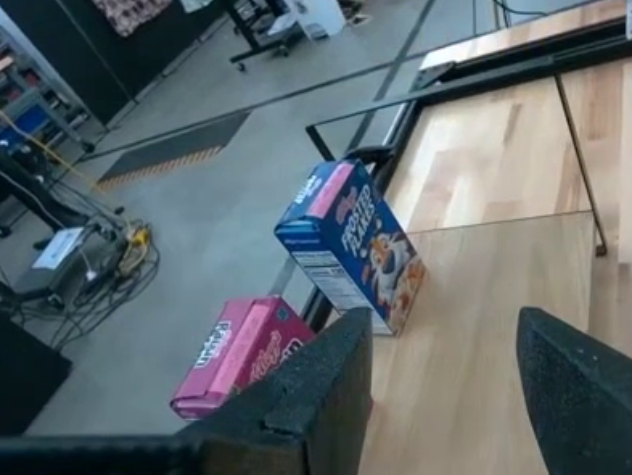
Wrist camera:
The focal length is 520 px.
1. Of pixel (599, 44) and pixel (161, 340), which lies nearer to the camera? Tell me briefly.
Measured from the camera, the closer of pixel (599, 44) and pixel (161, 340) is pixel (599, 44).
2. How far do you reckon pixel (161, 340) is from pixel (370, 279)? Tell me briefly.
Going straight from pixel (161, 340) to pixel (370, 279) covers 217 cm.
3. Can you measure pixel (293, 292) to pixel (134, 47)? Tell me briefly.
A string stretched from pixel (293, 292) to pixel (134, 47) would measure 455 cm.
4. What depth would a depth sensor at the camera report for pixel (134, 47)? Tell me briefly.
Looking through the camera, pixel (134, 47) is about 572 cm away.
5. Looking at this photo, is pixel (370, 279) or pixel (293, 292) farther from where the picture was taken? Tell me briefly.
Seen from the camera, of pixel (370, 279) and pixel (293, 292) the further one is pixel (293, 292).
6. Pick the nearer of pixel (68, 229) and pixel (489, 374). Tell me briefly.
Comparing pixel (68, 229) and pixel (489, 374), the smaller distance from the camera belongs to pixel (489, 374).
7. What's the distance between pixel (489, 374) and pixel (68, 229)? Tell me briefly.
The Euclidean distance from pixel (489, 374) to pixel (68, 229) measures 358 cm.
